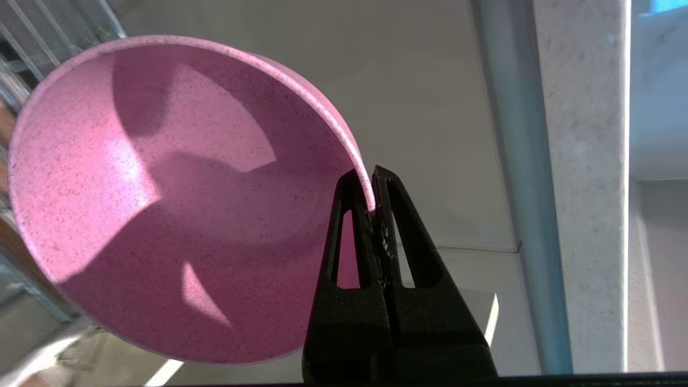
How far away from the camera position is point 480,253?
0.32m

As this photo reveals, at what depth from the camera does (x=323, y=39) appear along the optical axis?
9.95 inches
